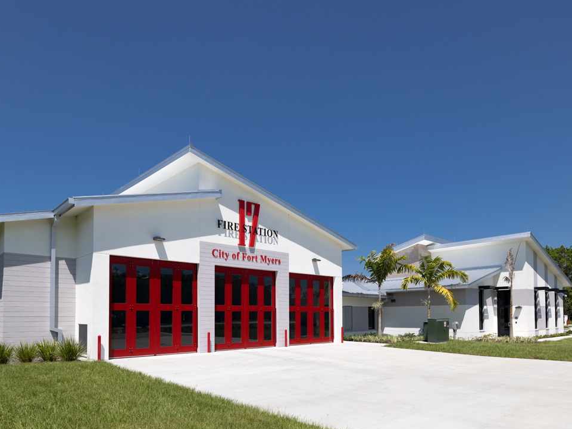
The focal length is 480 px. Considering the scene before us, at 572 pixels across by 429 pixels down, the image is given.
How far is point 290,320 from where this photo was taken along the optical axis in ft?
72.9

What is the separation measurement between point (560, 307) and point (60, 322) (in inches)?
1517

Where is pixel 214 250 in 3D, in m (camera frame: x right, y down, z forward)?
(-2.84, 1.45, 19.05)

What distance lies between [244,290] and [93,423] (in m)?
13.8

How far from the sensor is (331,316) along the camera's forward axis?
24.6 metres

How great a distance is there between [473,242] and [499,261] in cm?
207

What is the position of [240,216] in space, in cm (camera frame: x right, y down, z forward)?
(-195, 11, 2037)

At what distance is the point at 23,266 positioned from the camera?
15.6 meters

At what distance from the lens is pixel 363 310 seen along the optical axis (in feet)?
106

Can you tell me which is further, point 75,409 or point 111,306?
point 111,306

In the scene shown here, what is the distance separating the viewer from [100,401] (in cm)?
809

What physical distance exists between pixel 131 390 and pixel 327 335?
52.6ft

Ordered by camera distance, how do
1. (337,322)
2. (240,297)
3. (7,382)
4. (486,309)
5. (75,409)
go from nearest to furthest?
1. (75,409)
2. (7,382)
3. (240,297)
4. (337,322)
5. (486,309)

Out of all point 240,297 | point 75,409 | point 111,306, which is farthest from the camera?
point 240,297

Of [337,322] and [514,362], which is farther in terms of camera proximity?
[337,322]

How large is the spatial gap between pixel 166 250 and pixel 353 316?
682 inches

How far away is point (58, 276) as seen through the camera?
16.4 meters

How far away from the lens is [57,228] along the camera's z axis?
54.9 feet

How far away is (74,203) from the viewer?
48.9 ft

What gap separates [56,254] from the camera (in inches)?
650

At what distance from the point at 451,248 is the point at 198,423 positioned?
99.6 feet

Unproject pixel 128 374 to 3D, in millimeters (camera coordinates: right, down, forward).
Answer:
(-3808, 3866, 11481)

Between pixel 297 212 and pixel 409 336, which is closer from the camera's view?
pixel 297 212
